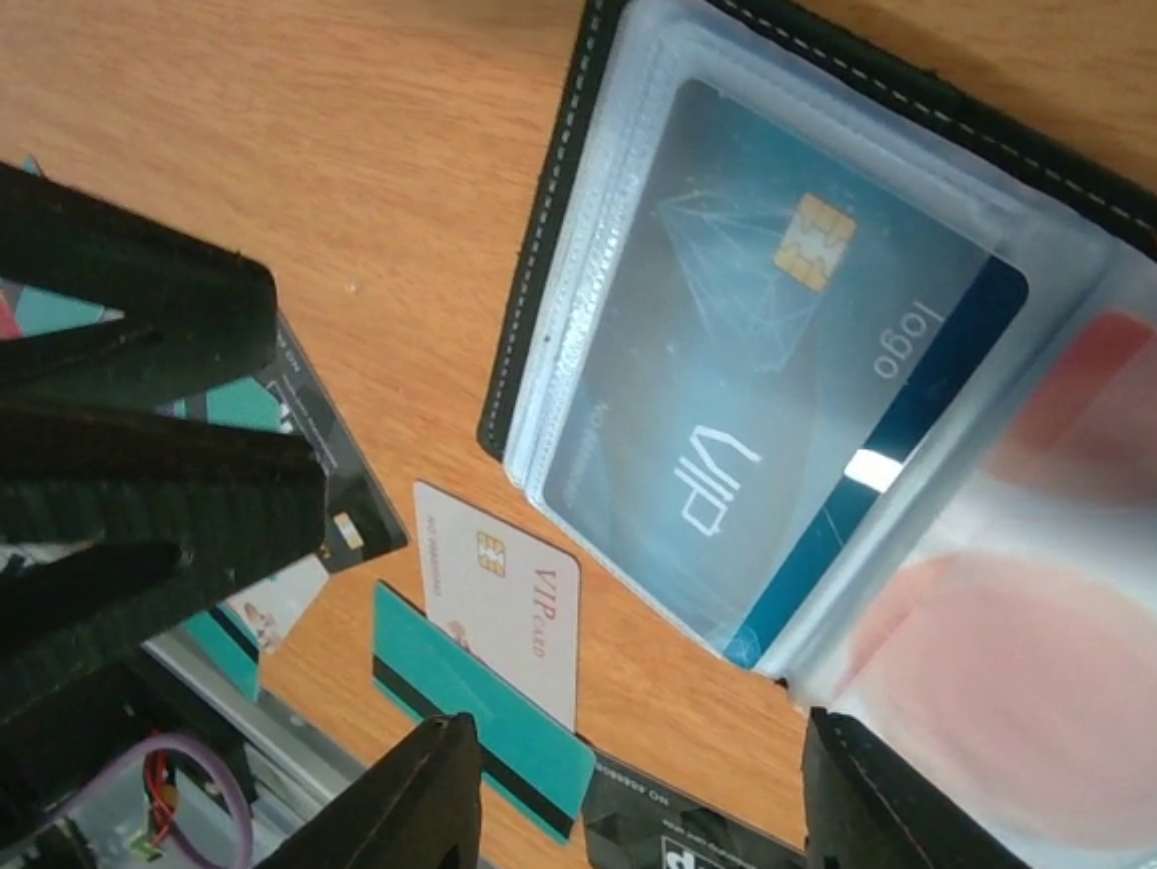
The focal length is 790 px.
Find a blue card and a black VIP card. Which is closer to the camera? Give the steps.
Blue card: at (795, 322), depth ≈ 11.2 cm
Black VIP card: at (688, 857), depth ≈ 20.5 cm
Depths: 11.2 < 20.5
Closer to the camera: blue card
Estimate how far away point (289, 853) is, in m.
0.06
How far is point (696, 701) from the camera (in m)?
0.18
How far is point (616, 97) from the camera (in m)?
0.12
